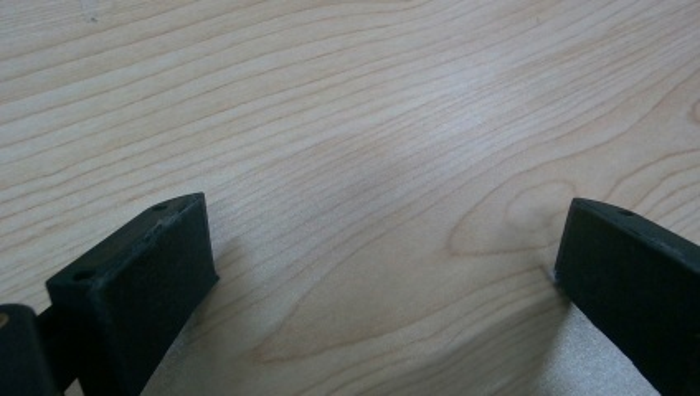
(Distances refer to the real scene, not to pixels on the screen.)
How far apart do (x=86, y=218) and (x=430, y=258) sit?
9.8cm

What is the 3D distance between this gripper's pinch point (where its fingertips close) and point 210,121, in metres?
0.064

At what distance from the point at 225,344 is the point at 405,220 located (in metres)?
0.057

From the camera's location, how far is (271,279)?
9.5 centimetres

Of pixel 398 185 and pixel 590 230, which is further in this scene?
pixel 398 185

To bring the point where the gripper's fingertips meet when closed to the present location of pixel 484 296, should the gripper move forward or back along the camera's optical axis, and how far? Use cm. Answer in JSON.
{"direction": "back", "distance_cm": 2.0}

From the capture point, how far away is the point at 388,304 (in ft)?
0.303

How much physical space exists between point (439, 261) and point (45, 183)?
0.118m

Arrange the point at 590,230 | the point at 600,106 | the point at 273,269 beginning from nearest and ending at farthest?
the point at 590,230, the point at 273,269, the point at 600,106

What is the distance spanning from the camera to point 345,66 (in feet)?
0.414

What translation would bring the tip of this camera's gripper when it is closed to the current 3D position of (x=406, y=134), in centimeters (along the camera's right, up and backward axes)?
(0.9, 2.8, -0.1)

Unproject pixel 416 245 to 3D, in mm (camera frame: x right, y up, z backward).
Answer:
(18, -13, -99)

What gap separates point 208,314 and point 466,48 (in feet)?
0.400

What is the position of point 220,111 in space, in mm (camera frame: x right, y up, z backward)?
(-43, 29, -118)

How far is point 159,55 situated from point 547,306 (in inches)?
5.82

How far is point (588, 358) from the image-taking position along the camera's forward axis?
0.087 m

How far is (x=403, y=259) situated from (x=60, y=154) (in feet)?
0.360

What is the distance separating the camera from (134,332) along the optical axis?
0.197ft

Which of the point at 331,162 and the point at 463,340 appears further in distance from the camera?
the point at 331,162

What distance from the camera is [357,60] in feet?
0.419

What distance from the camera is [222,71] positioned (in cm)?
12.5

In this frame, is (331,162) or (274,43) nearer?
(331,162)

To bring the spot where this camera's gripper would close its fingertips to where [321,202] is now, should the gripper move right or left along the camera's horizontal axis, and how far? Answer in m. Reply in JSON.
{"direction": "left", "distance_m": 0.018}

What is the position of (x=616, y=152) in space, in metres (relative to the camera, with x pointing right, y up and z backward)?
(0.084, 0.015, -0.113)

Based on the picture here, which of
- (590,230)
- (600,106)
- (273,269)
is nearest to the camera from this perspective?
(590,230)

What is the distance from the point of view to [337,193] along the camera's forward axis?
10.5cm

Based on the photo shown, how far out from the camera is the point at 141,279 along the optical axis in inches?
2.43
